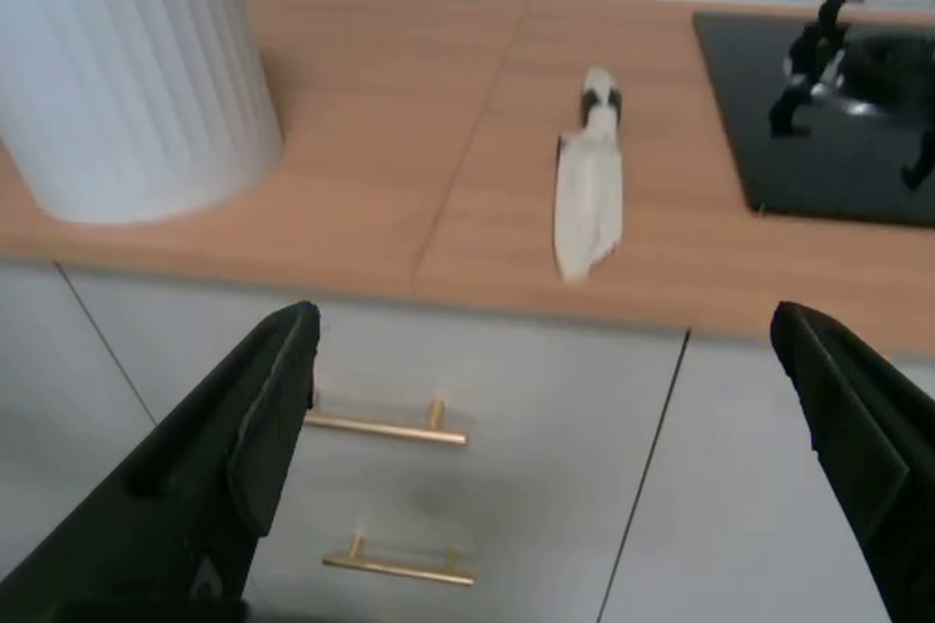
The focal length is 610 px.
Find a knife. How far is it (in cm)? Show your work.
Pixel: (590, 174)
Endpoints: (557, 174), (623, 174)
Apparent span = 623 - 557 = 66 px
True span ~ 4.2 cm
Depth = focal length * true span / apparent span = 610 * 4.2 / 66 = 38.8 cm
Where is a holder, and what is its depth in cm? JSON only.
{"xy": [111, 93], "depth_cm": 31.0}
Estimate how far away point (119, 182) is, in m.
0.340
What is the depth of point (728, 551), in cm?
59.3
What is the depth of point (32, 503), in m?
0.706
